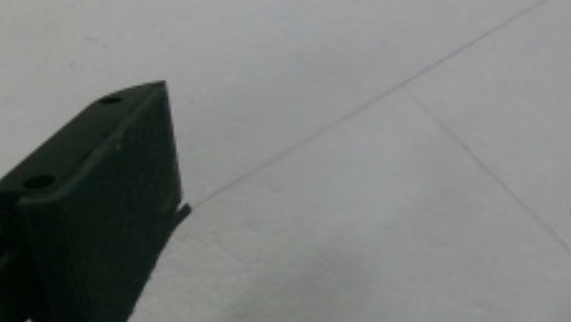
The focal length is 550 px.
For the log: distance between the spot at <303, 313> and the spot at <51, 285>?
(A) 10.6 centimetres (B) 3.4 centimetres (C) 7.3 centimetres (D) 5.0 centimetres
Answer: C
For the log: distance between the spot at <282, 144> and the spot at <330, 84>?
(A) 2.7 centimetres (B) 4.4 centimetres
Answer: A
For the log: distance between the spot at <21, 187> and the spot at <413, 69>?
(A) 27.1 centimetres (B) 13.0 centimetres (C) 56.3 centimetres
Answer: B
How far is the spot at <21, 187> from me, looking through this camera?
(A) 3.6 centimetres (B) 15.7 centimetres (C) 7.5 centimetres
Answer: C
Please tell me whether the spot at <51, 285> or the spot at <303, 313> is farther from the camera.
(A) the spot at <303, 313> (B) the spot at <51, 285>
Answer: A
depth from camera for the spot at <330, 84>
(A) 9.0 centimetres (B) 17.3 centimetres
Answer: B
